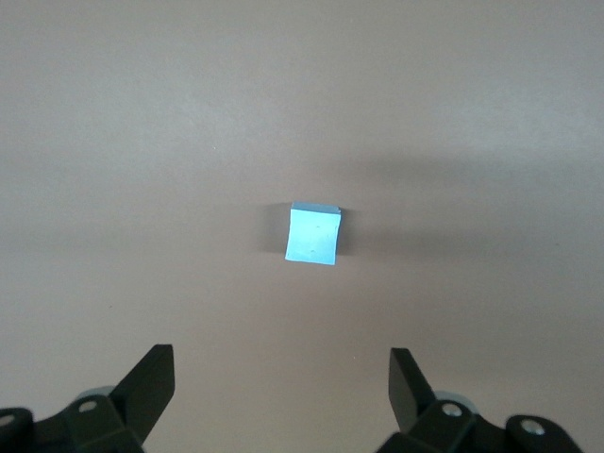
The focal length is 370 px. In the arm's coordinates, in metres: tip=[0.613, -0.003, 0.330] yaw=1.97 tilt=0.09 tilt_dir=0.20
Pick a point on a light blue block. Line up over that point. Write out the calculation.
Light blue block: at (313, 222)
Going straight down, the gripper lands at: (300, 242)
Gap right in the image ≈ 0.015 m
Gap up in the image ≈ 0.024 m
Image right, in the arm's axes = (cos(yaw), sin(yaw)) = (cos(1.97), sin(1.97)) = (-0.389, 0.921)
Image up, in the arm's axes = (-sin(yaw), cos(yaw)) = (-0.921, -0.389)
Move = gap right * image right + gap up * image up = 0.015 * (-0.389, 0.921) + 0.024 * (-0.921, -0.389) = (-0.028, 0.004) m
Target = tip + move = (0.613, -0.003) + (-0.028, 0.004) = (0.585, 0.001) m
Distance to move = sqrt((-0.028)^2 + 0.004^2) = 0.028 m
Lined up before the move (within 0.02 m)? 0.028 >= 0.02, so no
